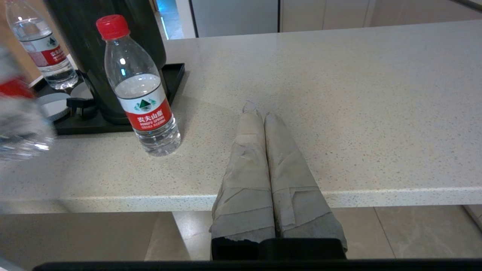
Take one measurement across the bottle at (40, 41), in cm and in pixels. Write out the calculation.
Actual size ≈ 6.2 cm
Opposite edges: (26, 51), (52, 34)
Size in pixels = √((52 − 26)² + (51 − 34)²) = 31 px
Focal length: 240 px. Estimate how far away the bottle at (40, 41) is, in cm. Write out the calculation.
Depth = focal length × actual size / size in pixels = 240 × 6.2 / 31 = 48.0 cm
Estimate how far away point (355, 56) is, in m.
0.587
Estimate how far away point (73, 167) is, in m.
0.388
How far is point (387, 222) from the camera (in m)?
1.147
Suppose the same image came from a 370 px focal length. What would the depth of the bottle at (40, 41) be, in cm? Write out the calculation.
Depth = focal length × actual size / size in pixels = 370 × 6.2 / 31 = 74.0 cm
